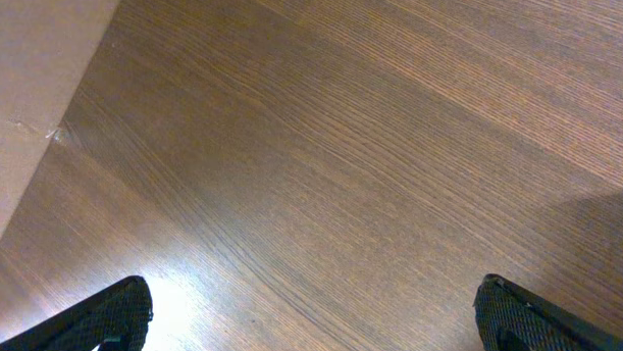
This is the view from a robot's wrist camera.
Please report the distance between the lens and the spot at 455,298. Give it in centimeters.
31.1
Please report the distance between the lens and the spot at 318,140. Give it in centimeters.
36.1
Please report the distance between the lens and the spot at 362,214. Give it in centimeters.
34.2
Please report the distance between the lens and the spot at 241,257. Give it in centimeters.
37.9
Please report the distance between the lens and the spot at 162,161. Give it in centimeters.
41.9
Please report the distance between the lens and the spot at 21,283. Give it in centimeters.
47.7
